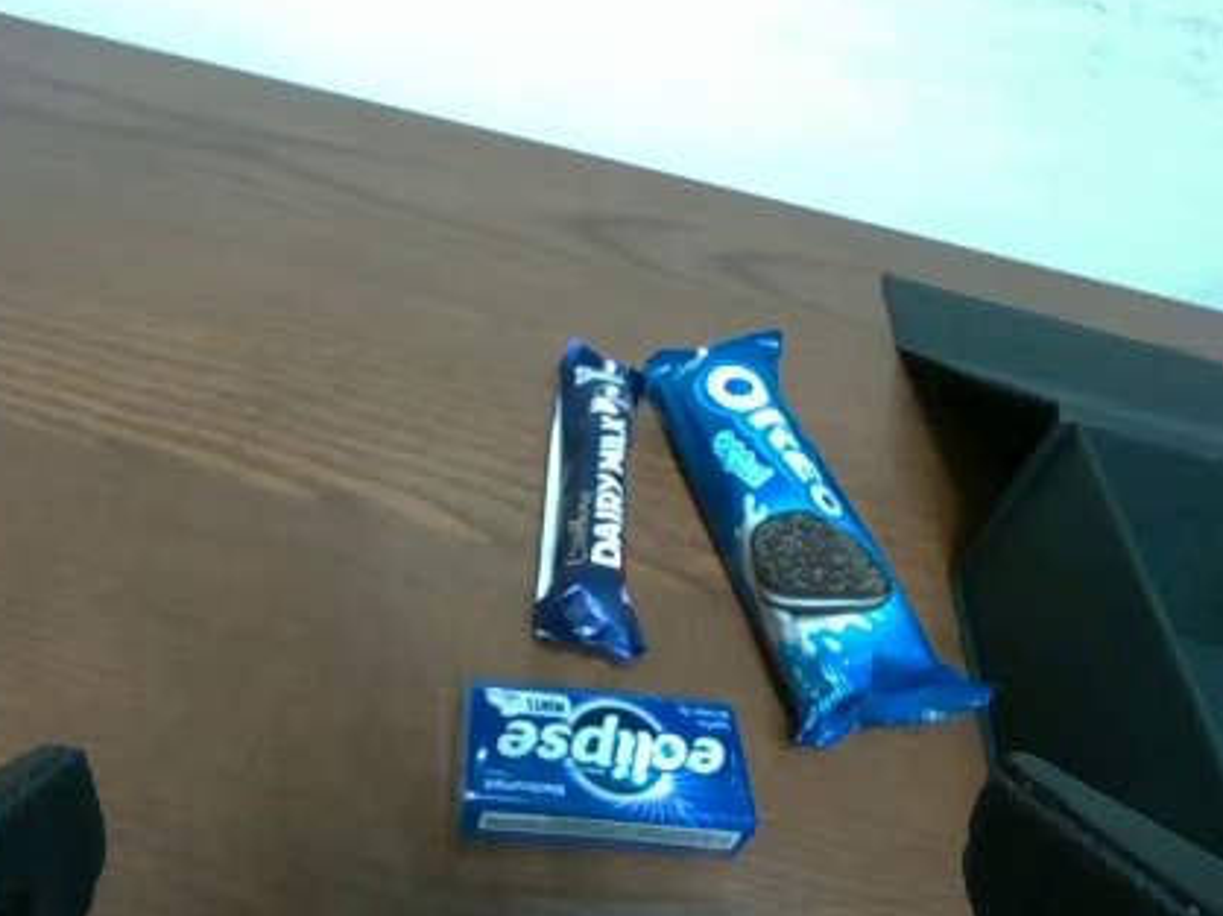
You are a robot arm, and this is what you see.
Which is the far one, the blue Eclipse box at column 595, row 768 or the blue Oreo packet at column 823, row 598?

The blue Oreo packet is further away.

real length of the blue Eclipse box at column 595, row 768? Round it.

I'd put the blue Eclipse box at column 595, row 768 at 7 cm.

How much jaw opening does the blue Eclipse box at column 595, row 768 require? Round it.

About 4 cm.

